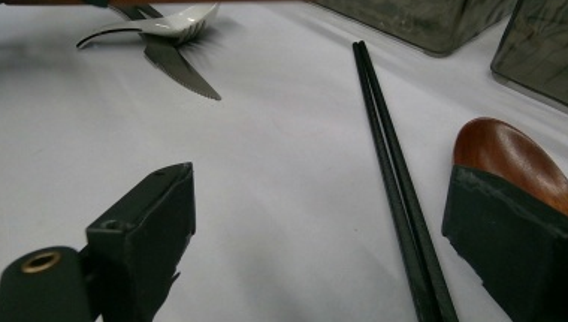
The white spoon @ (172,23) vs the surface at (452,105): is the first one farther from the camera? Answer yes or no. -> Yes.
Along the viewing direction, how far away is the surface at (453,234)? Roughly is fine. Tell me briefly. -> Approximately 0.09 metres.
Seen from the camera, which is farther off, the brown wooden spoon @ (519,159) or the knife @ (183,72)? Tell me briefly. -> Probably the knife.
